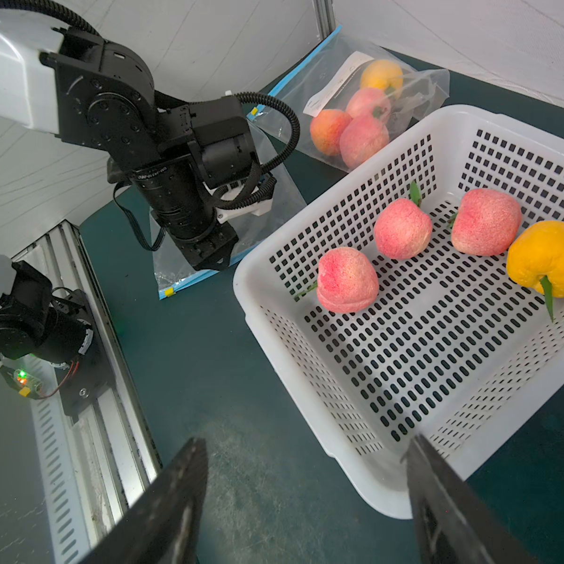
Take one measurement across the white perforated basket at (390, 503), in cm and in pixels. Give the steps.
Actual size ≈ 26.7 cm
Edges: (352, 172), (561, 386)
Apparent size = √((561 − 352)² + (386 − 172)²) = 299 px
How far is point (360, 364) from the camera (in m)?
0.37
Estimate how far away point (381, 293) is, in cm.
40.0
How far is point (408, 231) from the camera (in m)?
0.36
